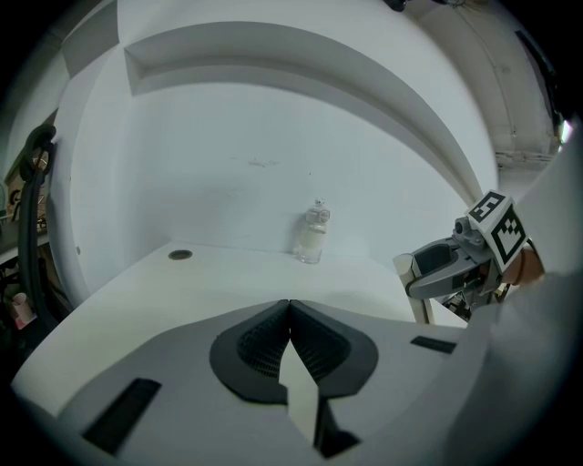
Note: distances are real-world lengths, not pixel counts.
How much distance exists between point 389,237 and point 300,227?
1.427ft

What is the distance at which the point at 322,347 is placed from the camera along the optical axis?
6.2cm

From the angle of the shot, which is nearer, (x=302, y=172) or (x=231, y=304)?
(x=231, y=304)

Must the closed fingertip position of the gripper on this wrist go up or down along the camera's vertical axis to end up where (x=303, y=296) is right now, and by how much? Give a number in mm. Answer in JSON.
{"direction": "down", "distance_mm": 75}

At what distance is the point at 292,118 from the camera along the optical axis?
0.345 m

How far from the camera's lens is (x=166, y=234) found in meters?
0.368

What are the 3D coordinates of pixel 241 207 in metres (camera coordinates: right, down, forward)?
(-0.143, -0.080, 0.398)

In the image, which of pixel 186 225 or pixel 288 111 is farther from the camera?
pixel 186 225

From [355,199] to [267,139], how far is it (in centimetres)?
35.7

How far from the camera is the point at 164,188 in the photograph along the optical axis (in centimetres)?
33.0

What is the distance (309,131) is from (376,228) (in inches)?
17.79

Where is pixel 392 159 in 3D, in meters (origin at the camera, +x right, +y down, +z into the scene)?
(0.416, -0.300, 0.441)

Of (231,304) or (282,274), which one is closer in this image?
(231,304)

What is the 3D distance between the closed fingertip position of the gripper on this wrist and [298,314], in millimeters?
23

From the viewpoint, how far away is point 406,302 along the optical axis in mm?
265

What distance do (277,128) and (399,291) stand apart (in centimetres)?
59.3

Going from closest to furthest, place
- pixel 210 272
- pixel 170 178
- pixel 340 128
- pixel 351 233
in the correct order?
1. pixel 210 272
2. pixel 170 178
3. pixel 340 128
4. pixel 351 233

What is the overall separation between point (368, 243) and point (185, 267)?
0.631 metres

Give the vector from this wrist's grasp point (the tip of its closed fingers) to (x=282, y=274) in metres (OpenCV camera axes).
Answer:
(-0.024, 0.050, 0.226)

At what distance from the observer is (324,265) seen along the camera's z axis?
0.422 m

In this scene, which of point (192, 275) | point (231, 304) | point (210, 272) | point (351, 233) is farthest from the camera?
point (351, 233)

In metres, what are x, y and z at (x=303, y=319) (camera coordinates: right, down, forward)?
(0.009, 0.056, 0.080)

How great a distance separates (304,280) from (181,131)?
1.826 ft

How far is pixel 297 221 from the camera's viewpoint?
0.445 m

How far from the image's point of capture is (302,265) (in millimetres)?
401

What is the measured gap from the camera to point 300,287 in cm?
29.5

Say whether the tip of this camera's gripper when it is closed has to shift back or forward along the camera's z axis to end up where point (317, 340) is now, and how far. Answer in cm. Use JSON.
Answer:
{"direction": "back", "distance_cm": 4.4}
